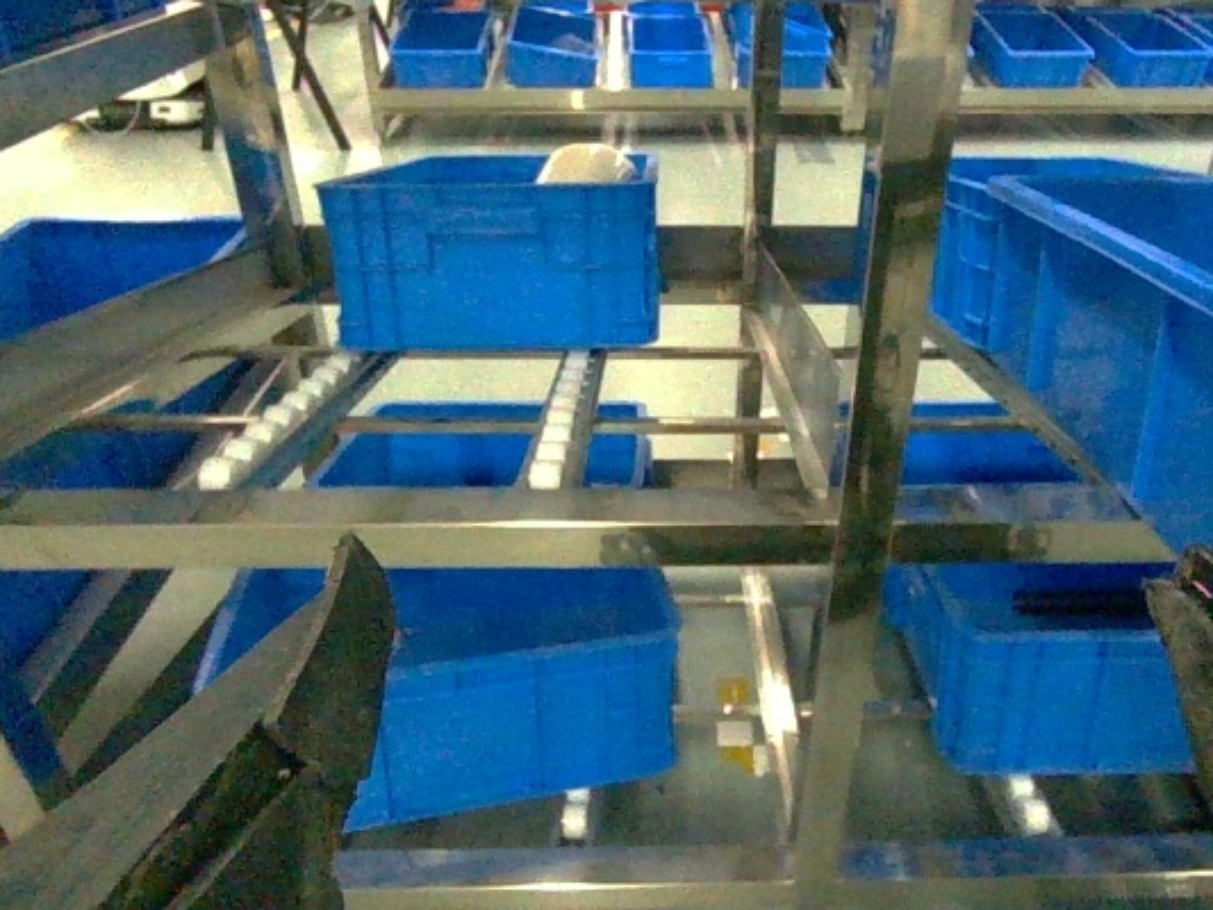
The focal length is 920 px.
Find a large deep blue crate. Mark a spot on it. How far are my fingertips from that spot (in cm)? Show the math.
Where the fingertips would meet: pixel (778, 591), depth ≈ 10.0 cm
Large deep blue crate: pixel (456, 255), depth ≈ 86.9 cm
Ahead = object depth - fingertip depth = 86.9 - 10.0 = 76.9 cm
Right of the fingertips ≈ -23.8 cm
Down from the fingertips ≈ -14.4 cm
Straight-line distance = √(ahead² + right² + down²) = √(76.9² + (-23.8)² + (-14.4)²) = 81.8 cm
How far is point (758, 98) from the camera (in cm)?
116.3
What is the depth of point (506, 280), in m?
0.883
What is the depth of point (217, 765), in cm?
6.7
